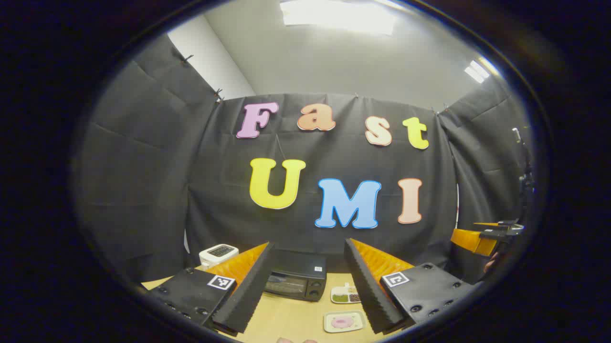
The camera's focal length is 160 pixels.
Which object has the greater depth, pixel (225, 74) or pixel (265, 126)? pixel (225, 74)
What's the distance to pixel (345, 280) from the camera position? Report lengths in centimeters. 64.6
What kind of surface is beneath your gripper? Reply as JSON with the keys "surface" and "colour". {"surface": "tabletop", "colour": "light wood"}
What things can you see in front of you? I can see colourful letters on a black curtain, a black oven-like appliance, a white device and small light-coloured trays or plates on a table, and the gripper's two fingers.
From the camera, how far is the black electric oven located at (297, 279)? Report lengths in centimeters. 47.5
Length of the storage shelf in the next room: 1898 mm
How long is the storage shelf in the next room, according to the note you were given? 1898 mm
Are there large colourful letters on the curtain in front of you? Yes, large colourful letters are fixed to the dark curtain.
